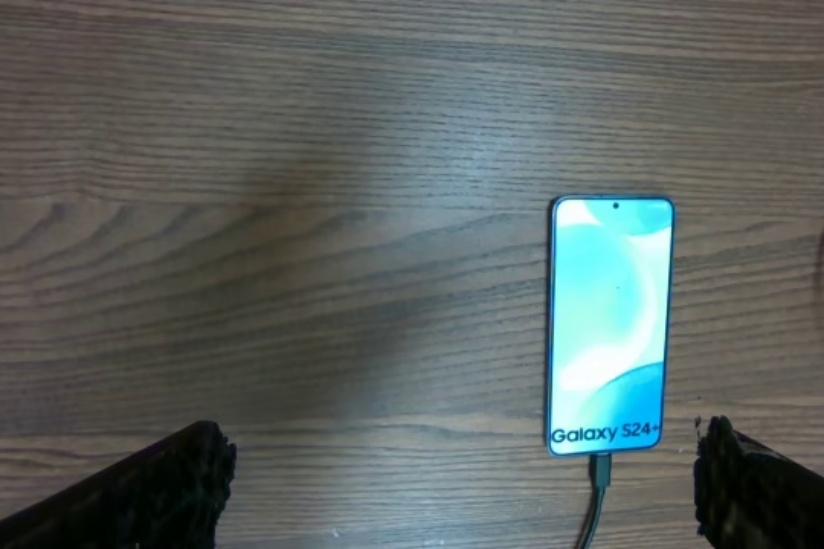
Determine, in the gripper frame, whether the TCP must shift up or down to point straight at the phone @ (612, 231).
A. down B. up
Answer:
A.
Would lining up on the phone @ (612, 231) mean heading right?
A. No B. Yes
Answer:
B.
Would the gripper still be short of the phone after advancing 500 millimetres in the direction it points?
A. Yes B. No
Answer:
B.
